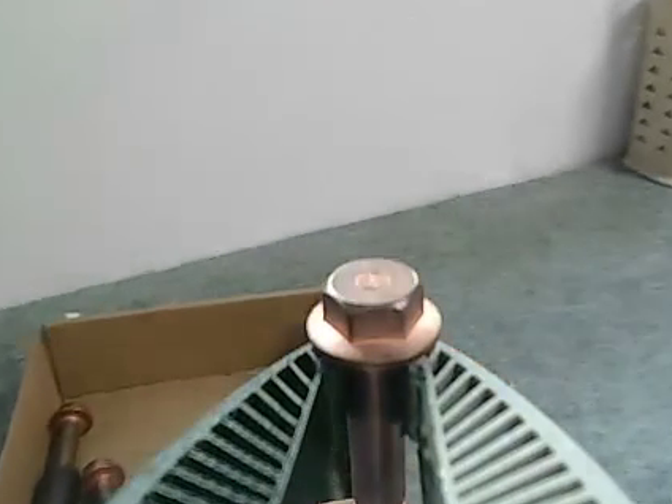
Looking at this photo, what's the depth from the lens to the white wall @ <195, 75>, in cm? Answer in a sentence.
Seen from the camera, the white wall @ <195, 75> lies at a depth of 46.4 cm.
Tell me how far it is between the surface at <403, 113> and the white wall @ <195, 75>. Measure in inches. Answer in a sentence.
Taking depth into account, the surface at <403, 113> and the white wall @ <195, 75> are 6.4 in apart.
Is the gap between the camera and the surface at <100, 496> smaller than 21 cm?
No
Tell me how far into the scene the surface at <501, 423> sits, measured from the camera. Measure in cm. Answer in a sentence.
From where the picture was taken, the surface at <501, 423> is about 9.9 cm away.
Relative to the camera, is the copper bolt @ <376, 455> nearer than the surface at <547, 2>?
Yes
